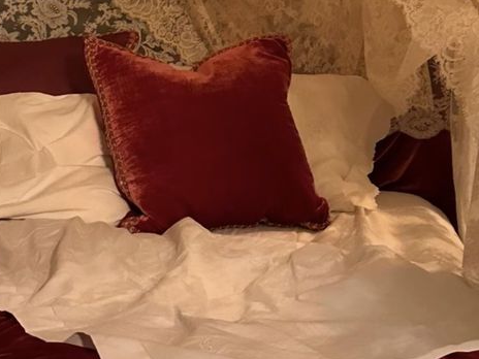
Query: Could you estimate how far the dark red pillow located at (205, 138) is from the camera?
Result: 3201 millimeters
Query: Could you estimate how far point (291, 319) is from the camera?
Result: 2731 millimeters
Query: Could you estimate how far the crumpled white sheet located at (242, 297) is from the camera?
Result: 2833 millimeters
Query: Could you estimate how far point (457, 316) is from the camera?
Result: 2718 millimeters
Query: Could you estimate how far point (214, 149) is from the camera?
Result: 3193 millimeters
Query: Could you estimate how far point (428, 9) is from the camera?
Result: 2696 millimeters
